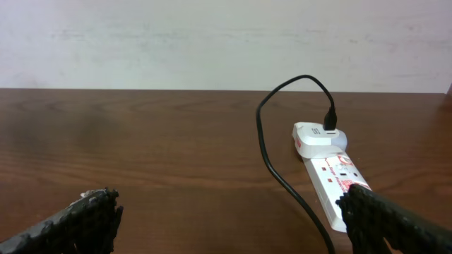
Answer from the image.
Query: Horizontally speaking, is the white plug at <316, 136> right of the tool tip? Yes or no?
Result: Yes.
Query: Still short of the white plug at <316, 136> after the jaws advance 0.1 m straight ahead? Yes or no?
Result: Yes.
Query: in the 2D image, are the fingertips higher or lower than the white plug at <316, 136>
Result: Lower.
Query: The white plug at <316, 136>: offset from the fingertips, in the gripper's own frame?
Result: 0.133 m right, 0.081 m down, 0.226 m forward.
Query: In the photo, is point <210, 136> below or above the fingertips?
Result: Above.
